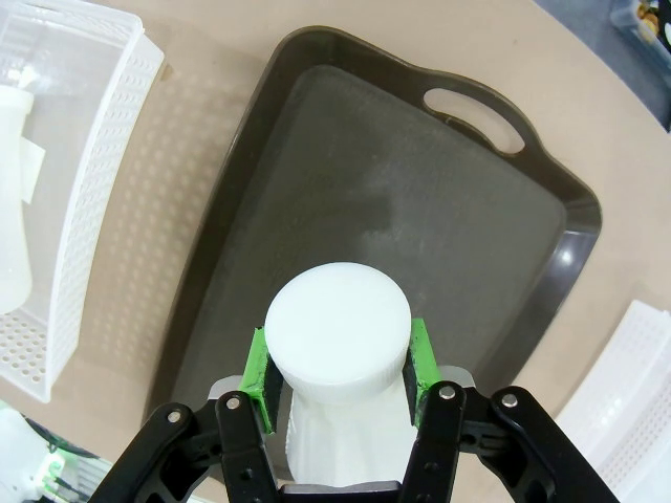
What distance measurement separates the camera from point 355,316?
4.90 inches

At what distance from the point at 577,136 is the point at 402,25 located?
0.174 m

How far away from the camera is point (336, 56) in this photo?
0.751 ft

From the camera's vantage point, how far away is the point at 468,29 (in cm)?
23.8

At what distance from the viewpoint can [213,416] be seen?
10.2 cm

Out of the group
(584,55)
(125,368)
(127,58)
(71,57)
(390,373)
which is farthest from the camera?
(125,368)

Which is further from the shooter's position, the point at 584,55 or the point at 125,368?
the point at 125,368

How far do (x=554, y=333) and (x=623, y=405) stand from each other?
11.0 centimetres

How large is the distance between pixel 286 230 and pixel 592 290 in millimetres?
298

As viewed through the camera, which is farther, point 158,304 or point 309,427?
point 158,304

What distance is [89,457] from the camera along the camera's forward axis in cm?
49.8

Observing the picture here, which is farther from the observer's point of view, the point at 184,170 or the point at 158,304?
the point at 158,304

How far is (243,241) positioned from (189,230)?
1.71 inches

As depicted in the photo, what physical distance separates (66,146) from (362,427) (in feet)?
0.949

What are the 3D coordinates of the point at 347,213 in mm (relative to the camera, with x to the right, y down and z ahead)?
(8, -34, 273)

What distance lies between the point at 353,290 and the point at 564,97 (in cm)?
26.6

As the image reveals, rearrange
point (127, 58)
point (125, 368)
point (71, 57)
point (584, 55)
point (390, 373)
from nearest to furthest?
1. point (390, 373)
2. point (127, 58)
3. point (71, 57)
4. point (584, 55)
5. point (125, 368)

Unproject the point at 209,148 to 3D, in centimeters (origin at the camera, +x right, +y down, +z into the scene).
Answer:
(-9.1, -8.0, 25.3)

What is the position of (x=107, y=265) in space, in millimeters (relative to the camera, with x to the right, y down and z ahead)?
(-186, 5, 271)

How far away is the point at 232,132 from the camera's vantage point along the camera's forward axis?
0.251 metres

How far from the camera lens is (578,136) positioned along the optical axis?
0.269 meters

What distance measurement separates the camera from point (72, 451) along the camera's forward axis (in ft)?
1.594

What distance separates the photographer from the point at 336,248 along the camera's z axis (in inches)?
11.07
